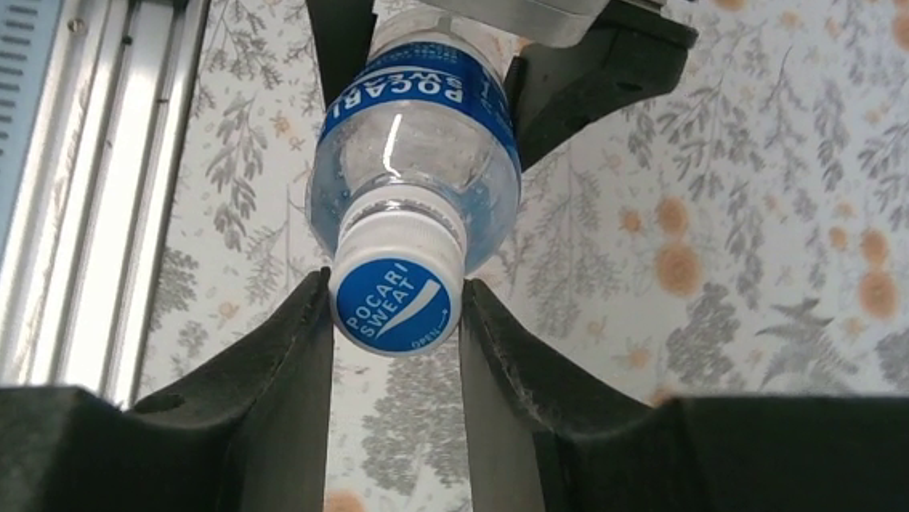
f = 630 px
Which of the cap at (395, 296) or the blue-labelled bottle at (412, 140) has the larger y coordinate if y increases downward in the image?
the cap
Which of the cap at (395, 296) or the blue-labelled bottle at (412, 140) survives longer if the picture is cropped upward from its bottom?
the blue-labelled bottle
